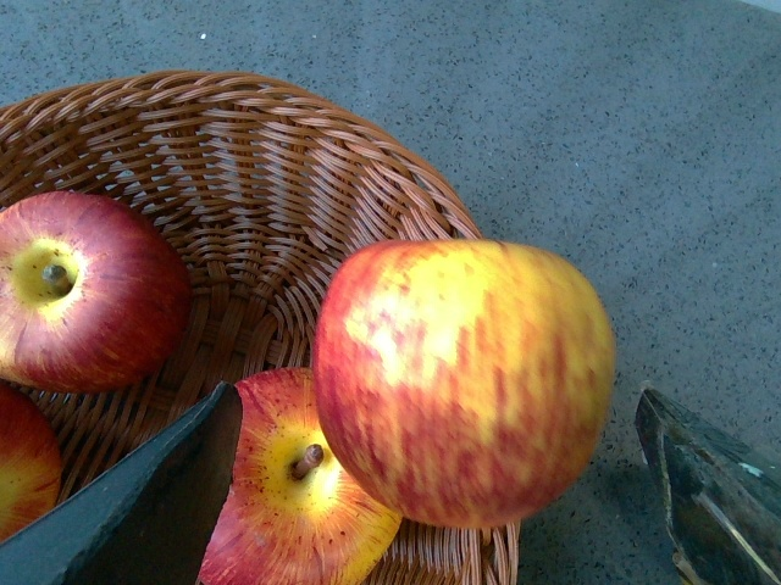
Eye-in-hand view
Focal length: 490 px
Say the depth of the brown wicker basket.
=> Looks like 21.8 centimetres.
